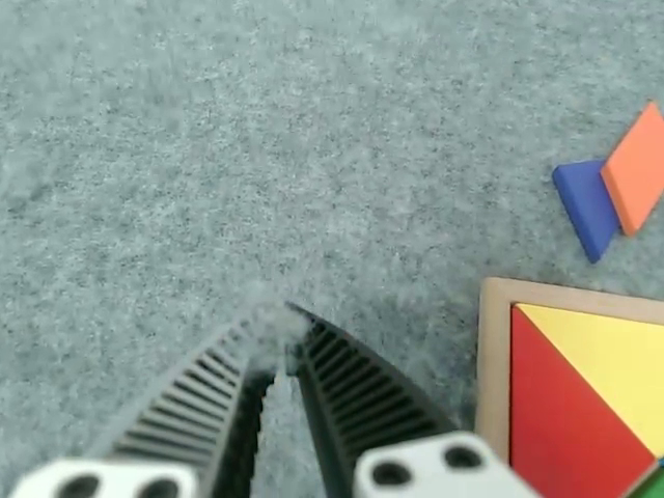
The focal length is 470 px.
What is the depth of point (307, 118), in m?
0.220
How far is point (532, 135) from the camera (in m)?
0.226
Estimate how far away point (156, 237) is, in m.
0.190
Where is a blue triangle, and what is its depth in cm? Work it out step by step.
Pixel: (579, 184)
Opposite edges: (577, 163), (600, 258)
Span in pixels = √((600 − 577)² + (258 − 163)²) = 98 px
True span ≈ 4.3 cm
Depth = focal length × true span / span in pixels = 470 × 4.3 / 98 = 20.6 cm
